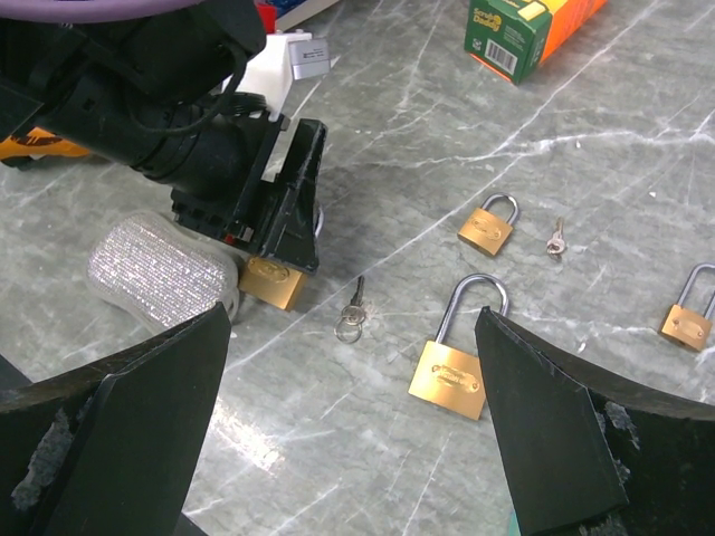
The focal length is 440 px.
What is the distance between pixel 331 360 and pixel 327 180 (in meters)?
0.169

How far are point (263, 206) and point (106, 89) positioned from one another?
0.112 meters

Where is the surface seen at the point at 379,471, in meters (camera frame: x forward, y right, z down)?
(0.337, 0.010, 0.159)

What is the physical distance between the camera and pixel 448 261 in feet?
1.255

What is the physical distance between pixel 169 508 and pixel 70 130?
18.4cm

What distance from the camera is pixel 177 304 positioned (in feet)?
1.249

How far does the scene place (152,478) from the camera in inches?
3.89

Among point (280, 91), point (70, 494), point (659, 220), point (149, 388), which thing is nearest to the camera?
point (70, 494)

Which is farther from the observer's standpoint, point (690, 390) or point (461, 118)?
point (461, 118)

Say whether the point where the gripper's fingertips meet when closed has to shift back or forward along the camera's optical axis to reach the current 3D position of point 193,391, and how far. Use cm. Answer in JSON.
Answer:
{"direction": "back", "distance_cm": 2.9}

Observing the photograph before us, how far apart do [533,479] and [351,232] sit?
0.316 metres

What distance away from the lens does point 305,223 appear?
1.087 ft

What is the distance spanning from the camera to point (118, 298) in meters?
0.389

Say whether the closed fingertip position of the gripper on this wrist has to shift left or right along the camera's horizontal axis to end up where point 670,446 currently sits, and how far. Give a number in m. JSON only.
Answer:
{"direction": "right", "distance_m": 0.043}

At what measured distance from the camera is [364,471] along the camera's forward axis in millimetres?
338

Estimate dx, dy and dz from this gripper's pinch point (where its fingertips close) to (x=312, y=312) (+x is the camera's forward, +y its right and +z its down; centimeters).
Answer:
(23.3, -4.1, 2.2)

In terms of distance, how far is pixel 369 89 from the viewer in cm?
44.8

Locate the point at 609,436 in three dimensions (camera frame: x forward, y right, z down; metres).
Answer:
(0.068, 0.038, 0.027)

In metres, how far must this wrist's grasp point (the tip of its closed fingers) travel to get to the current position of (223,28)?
0.137

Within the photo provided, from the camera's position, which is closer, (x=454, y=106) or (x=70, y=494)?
(x=70, y=494)

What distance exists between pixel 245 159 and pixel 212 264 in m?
0.143

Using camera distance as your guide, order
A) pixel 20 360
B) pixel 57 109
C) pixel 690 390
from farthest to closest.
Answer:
pixel 20 360
pixel 690 390
pixel 57 109

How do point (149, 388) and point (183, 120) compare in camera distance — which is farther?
point (183, 120)

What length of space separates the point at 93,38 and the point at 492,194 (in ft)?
1.017

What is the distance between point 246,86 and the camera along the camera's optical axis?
28.9cm

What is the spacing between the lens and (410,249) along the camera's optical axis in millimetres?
390

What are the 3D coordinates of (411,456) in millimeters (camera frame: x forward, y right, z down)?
(338, 35, 147)
